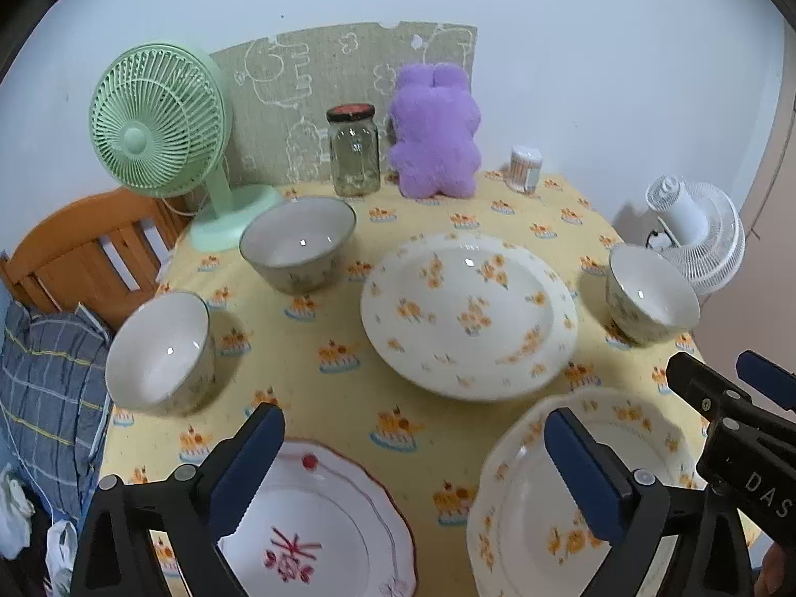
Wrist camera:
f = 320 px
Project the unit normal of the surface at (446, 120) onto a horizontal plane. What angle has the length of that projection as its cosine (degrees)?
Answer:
26
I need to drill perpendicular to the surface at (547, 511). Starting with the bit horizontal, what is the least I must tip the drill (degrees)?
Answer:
76
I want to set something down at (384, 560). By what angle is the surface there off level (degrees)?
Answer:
48
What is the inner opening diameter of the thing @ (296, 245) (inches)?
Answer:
4.6
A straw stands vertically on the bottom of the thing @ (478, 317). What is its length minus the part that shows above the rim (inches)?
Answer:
1.2
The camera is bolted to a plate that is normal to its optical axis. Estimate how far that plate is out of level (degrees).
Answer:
43
